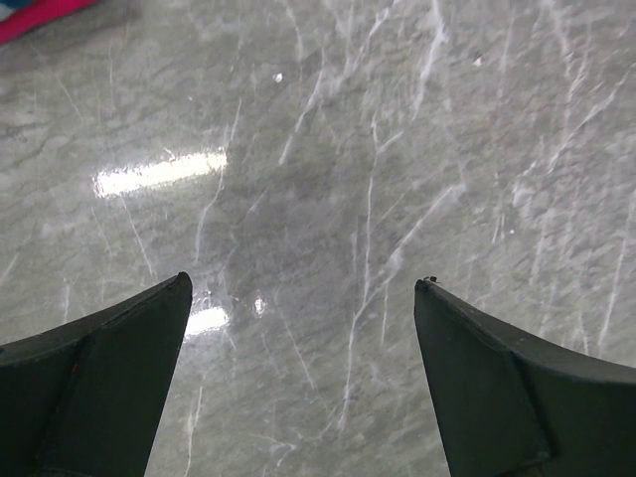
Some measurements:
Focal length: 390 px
(1) Must the end effector translate rightward to align with the red cloth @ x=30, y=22? Write 1 for yes and 0 for no.
Solution: 0
(2) Along the approach direction, how far is the red cloth past the fingertips, in mm?
Solution: Approximately 164 millimetres
